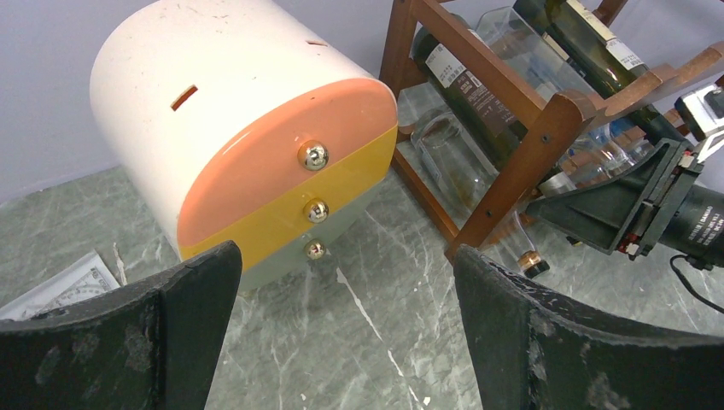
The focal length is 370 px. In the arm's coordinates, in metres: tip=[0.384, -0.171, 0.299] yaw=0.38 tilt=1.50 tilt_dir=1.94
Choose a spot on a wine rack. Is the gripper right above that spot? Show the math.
Wine rack: at (574, 113)
Going straight down, the gripper lands at: (327, 381)
Offset right in the picture ≈ 0.155 m
Offset up in the picture ≈ 0.127 m
Picture right, in the arm's axes = (cos(yaw), sin(yaw)) = (cos(0.38), sin(0.38)) = (0.929, 0.371)
Picture up, in the arm's axes = (-sin(yaw), cos(yaw)) = (-0.371, 0.929)
Move = offset right × picture right + offset up × picture up = 0.155 × (0.929, 0.371) + 0.127 × (-0.371, 0.929) = (0.097, 0.175) m
Target = tip + move = (0.384, -0.171) + (0.097, 0.175) = (0.481, 0.004) m
Length of the move = √(0.097² + 0.175²) = 0.200 m
Lined up (within 0.02 m)? 0.200 ≥ 0.02, so no
